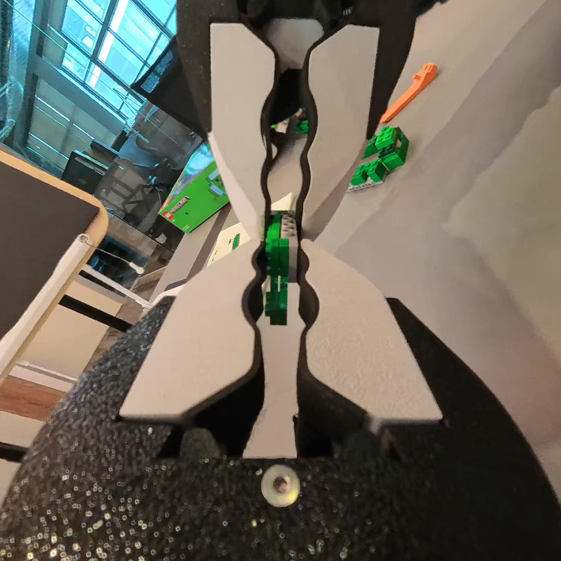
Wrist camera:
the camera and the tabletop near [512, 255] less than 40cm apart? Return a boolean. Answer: True
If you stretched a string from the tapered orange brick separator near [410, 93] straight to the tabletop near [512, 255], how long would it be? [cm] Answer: 23.8cm
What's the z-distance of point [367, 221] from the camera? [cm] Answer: 28.7cm
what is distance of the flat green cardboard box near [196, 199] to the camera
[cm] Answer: 60.7cm
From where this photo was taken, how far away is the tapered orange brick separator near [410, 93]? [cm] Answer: 32.9cm
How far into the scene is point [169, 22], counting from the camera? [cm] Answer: 419.9cm
